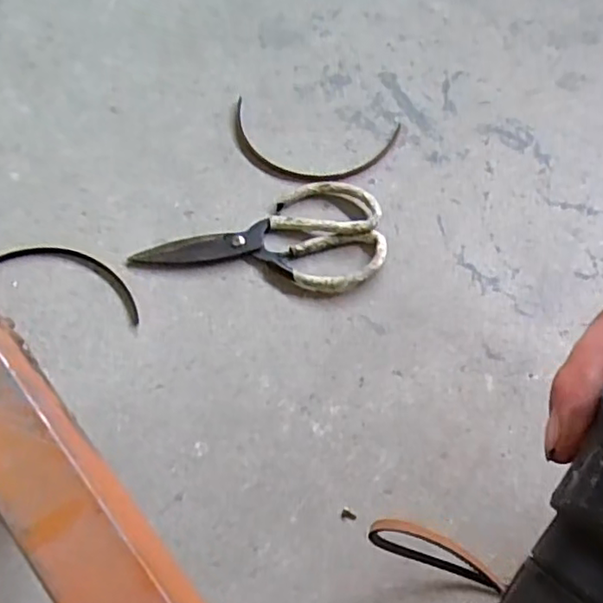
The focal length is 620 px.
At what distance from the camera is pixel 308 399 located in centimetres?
47.3

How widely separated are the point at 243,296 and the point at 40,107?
0.270 m

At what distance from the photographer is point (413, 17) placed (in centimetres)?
61.7

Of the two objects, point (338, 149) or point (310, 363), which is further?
point (338, 149)

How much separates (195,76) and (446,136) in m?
0.239

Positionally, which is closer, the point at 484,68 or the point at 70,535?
the point at 70,535

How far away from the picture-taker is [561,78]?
58.1 centimetres

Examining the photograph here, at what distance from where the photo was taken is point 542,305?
1.609 feet

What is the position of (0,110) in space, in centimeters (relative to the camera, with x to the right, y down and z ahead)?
(-26.6, -17.1, 59.8)

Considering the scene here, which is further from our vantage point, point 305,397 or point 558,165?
point 558,165

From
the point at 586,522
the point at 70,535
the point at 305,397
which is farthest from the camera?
the point at 305,397

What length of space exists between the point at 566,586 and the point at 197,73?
1.825ft

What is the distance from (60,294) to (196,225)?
11.9cm

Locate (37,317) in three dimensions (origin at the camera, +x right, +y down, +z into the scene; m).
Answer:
(-0.204, 0.013, 0.516)

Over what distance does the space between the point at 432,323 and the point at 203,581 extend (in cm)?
25.0

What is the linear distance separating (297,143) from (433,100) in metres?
0.137

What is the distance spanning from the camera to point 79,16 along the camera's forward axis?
647 millimetres

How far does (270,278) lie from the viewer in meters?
0.512

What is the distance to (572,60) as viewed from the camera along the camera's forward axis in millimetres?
590

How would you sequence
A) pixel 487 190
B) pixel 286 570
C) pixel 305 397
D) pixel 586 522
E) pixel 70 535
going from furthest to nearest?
pixel 487 190
pixel 305 397
pixel 286 570
pixel 70 535
pixel 586 522

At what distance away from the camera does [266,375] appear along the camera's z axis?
19.00 inches

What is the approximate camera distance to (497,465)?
441 millimetres

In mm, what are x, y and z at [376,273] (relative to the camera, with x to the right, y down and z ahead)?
(62, -22, 504)
